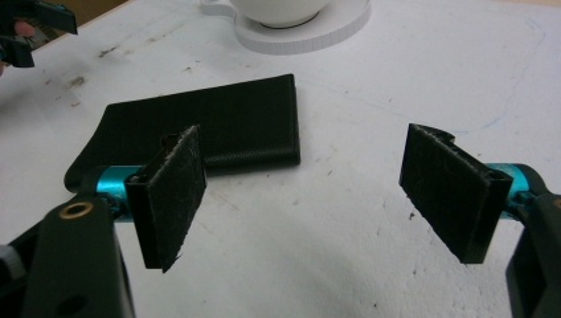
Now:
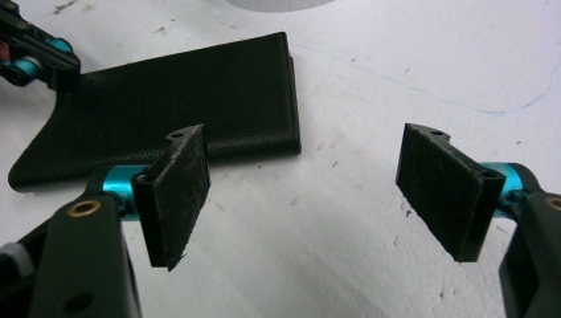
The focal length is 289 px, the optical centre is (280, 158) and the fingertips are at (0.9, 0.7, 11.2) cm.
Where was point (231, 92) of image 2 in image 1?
[245, 116]
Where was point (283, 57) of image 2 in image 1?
[290, 91]
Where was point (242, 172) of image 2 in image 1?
[254, 179]
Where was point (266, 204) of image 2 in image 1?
[273, 205]
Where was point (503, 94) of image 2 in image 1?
[467, 118]
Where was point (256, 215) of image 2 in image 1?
[264, 214]
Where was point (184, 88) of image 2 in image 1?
[207, 113]
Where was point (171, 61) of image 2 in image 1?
[196, 94]
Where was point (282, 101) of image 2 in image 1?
[286, 123]
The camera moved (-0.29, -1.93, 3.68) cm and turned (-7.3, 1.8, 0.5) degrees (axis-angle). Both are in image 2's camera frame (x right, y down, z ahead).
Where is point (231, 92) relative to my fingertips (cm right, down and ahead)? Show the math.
Match in image 1: (245, 116)
Lens distortion: small
With the camera's turn undone = (245, 116) rotated by (7.3, -1.8, -0.5) degrees = (234, 78)
Disparity in y = 78 − 92 = -14 px
Pixels from centre = 78 − 158 = -80 px
Depth = (focal length × move down − pixels from centre × move ahead) ÷ disparity = (289 × (-1.93) − (-80) × 3.68) ÷ (-14) = (-557.77 − (-294.4)) ÷ (-14) = -263.37 ÷ (-14) = 18.8 cm
Right of the camera = (x − centre x) × depth ÷ focal length = (231 − 280) × 18.8 ÷ 289 = -3.2 cm
Down from the camera = (y − centre y) × depth ÷ focal length = (92 − 158) × 18.8 ÷ 289 = -4.3 cm
Offset = (right, down, depth) − fingertips = (-3.2, -4.3, 18.8) − (0.9, 0.7, 11.2) = (-4.1, -5.0, 7.6) cm
Between the fingers? no
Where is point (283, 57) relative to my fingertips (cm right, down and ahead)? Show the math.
Match in image 1: (290, 91)
Lens distortion: small
With the camera's turn undone = (290, 91) rotated by (7.3, -1.8, -0.5) degrees = (280, 51)
Disparity in y = 51 − 57 = -6 px, too small to triangulate
Estimated depth ≈ 19.5 cm
Right of the camera = (x − centre x) × depth ÷ focal length = (283 − 280) × 19.5 ÷ 289 = 0.2 cm
Down from the camera = (y − centre y) × depth ÷ focal length = (57 − 158) × 19.5 ÷ 289 = -6.8 cm
Offset = (right, down, depth) − fingertips = (0.2, -6.8, 19.5) − (0.9, 0.7, 11.2) = (-0.7, -7.5, 8.3) cm
Between the fingers? no
